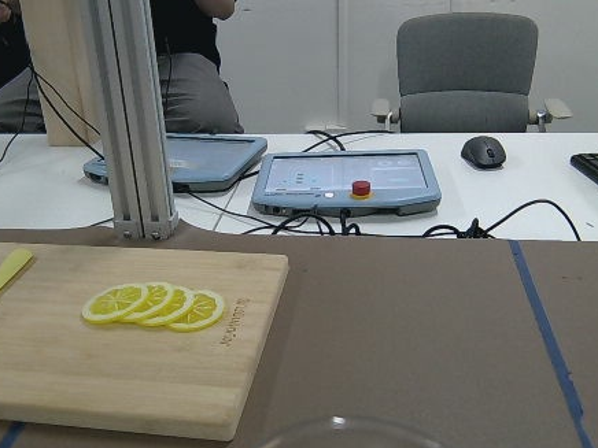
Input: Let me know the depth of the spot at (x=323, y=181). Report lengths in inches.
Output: 41.5
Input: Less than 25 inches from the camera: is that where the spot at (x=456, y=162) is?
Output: No
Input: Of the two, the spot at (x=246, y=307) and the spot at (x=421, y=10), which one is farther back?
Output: spot at (x=421, y=10)
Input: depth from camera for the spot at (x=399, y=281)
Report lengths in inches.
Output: 24.3
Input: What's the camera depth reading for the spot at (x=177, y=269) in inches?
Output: 24.3
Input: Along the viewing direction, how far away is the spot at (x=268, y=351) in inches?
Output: 20.7
